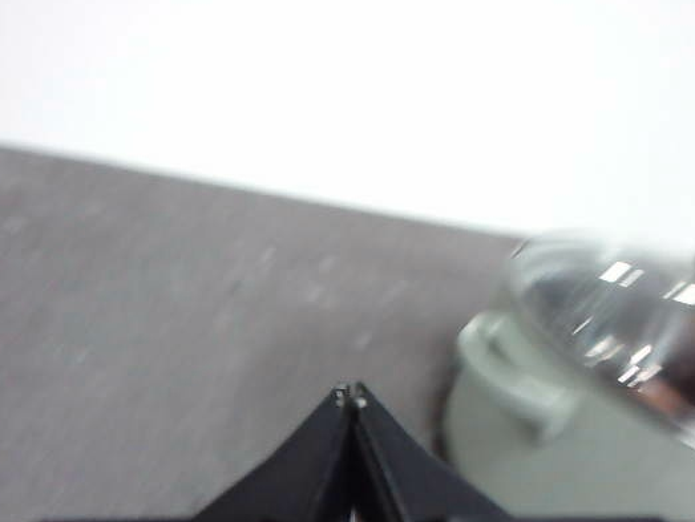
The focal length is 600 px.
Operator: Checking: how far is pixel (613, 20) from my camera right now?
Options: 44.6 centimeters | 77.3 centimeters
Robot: 77.3 centimeters
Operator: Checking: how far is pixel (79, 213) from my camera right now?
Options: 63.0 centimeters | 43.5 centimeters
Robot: 63.0 centimeters
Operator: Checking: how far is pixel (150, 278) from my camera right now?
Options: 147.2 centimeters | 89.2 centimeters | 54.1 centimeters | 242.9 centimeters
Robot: 54.1 centimeters
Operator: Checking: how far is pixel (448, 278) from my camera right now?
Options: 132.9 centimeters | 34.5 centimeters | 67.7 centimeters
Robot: 67.7 centimeters
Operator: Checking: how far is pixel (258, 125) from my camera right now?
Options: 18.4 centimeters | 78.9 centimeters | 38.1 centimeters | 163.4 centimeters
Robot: 78.9 centimeters
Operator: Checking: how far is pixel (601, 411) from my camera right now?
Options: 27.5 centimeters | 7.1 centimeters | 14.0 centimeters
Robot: 27.5 centimeters
